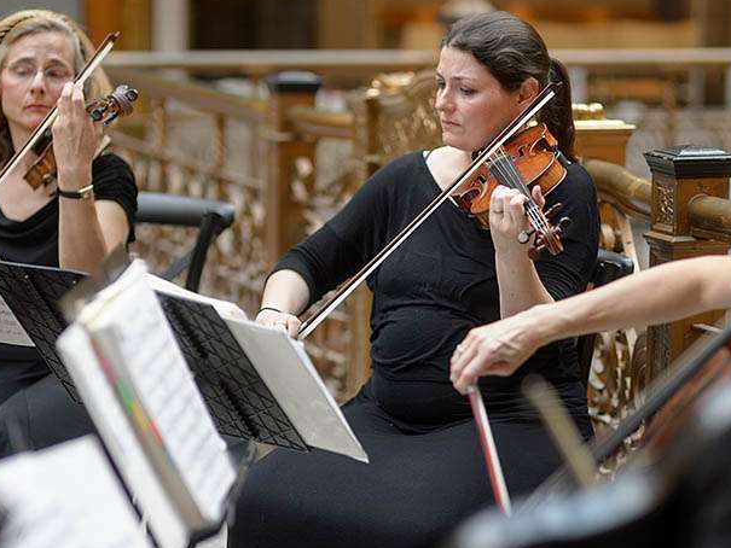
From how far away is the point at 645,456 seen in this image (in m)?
3.84

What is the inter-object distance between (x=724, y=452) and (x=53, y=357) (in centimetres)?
289

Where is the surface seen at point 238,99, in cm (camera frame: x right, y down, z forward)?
(-41, -57, 1110)

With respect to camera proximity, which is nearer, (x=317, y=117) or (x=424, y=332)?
(x=424, y=332)

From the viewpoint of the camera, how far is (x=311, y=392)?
14.8ft

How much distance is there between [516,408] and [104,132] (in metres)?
1.30

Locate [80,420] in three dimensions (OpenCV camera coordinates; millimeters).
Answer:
(-502, 259, 6018)

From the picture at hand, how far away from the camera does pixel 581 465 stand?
3.09 m

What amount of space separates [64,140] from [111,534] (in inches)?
110

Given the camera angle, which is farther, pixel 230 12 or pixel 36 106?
pixel 230 12

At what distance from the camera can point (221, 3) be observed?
2171cm

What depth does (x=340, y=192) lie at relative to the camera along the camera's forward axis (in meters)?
10.3

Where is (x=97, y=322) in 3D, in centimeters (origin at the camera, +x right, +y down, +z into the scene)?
(-27, 5, 345)

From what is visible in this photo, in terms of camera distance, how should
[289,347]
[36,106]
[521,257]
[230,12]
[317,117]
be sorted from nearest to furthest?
1. [289,347]
2. [521,257]
3. [36,106]
4. [317,117]
5. [230,12]

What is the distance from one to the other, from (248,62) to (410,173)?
339 inches

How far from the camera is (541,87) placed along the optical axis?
5687mm

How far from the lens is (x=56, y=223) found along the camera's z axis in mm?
6336

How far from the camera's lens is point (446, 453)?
5.39 m

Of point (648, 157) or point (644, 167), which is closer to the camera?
point (648, 157)

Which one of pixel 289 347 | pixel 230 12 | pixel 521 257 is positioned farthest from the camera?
pixel 230 12

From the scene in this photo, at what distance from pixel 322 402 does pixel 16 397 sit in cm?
173

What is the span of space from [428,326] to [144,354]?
82.0 inches

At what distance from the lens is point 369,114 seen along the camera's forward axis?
911cm
